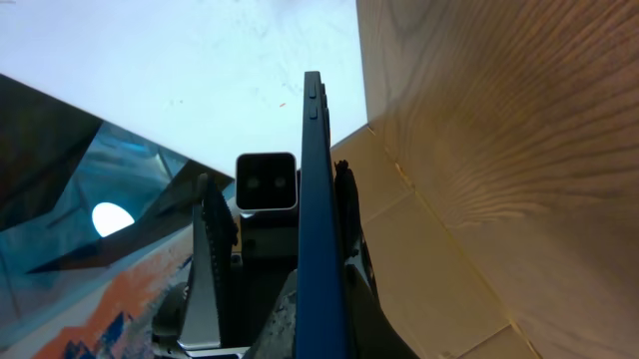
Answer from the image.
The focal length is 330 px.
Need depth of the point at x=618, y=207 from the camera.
It's about 23.4 centimetres away.
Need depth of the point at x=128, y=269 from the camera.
It's about 86.7 centimetres away.
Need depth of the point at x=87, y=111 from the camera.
It's about 38.9 centimetres away.
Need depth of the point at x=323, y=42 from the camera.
It's about 46.9 centimetres away.
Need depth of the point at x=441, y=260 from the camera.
It's about 79.9 centimetres away.
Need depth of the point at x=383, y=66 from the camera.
It's about 49.7 centimetres away.
